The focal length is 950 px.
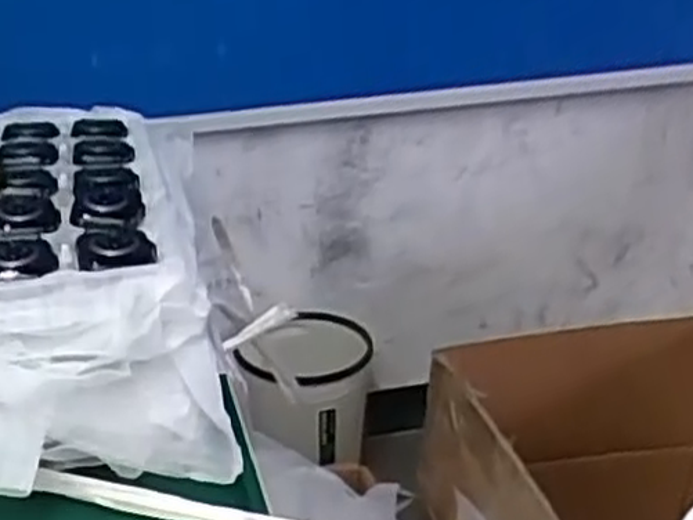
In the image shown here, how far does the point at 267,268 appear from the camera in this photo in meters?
1.211

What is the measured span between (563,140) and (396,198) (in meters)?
0.227

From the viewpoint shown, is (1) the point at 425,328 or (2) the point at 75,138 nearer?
(2) the point at 75,138

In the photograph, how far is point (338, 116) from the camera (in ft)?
3.591

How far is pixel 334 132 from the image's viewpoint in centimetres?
110.8

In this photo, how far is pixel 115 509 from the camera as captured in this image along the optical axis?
1.376ft

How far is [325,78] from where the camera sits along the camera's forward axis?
1.160 meters

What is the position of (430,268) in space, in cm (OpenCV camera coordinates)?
(11.0, 1.5, 130.9)

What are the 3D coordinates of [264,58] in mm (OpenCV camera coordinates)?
(-84, -199, 981)

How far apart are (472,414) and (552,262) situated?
1.676 ft

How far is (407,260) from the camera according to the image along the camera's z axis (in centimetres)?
128.8

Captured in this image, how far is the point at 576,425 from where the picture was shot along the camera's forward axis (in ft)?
3.432

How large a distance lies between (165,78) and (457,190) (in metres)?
0.453

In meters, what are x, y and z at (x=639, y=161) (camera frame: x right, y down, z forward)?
(0.381, -0.124, 1.350)

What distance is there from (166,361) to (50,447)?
2.66 inches

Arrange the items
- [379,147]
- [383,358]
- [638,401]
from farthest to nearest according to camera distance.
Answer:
[383,358] > [379,147] > [638,401]

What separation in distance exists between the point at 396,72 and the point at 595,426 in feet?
1.703

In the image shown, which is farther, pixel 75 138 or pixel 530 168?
pixel 530 168

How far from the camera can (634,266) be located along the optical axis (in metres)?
1.445

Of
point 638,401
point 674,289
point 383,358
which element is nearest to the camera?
point 638,401

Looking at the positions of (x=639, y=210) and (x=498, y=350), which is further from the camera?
(x=639, y=210)

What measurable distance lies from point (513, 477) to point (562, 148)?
22.05 inches

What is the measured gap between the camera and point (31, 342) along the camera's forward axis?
1.369ft
